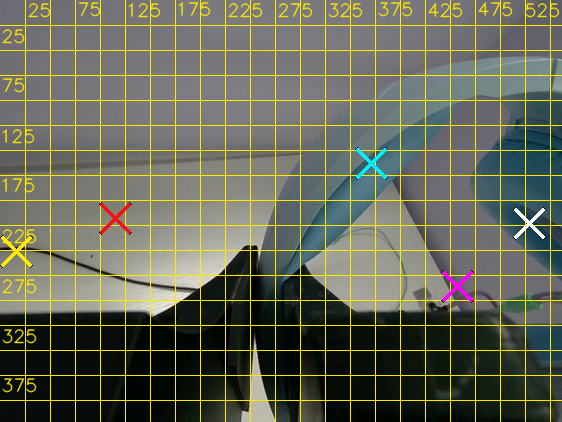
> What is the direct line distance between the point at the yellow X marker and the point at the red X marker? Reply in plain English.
Around 0.147 meters, point to point.
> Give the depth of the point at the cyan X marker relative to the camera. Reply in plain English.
Roughly 0.108 meters.
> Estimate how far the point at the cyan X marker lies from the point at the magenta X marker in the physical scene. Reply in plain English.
~0.932 meters
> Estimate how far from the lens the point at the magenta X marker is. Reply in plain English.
Somewhere near 0.906 meters.
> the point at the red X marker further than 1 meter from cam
No.
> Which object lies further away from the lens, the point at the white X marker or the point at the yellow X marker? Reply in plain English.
I think the point at the yellow X marker.
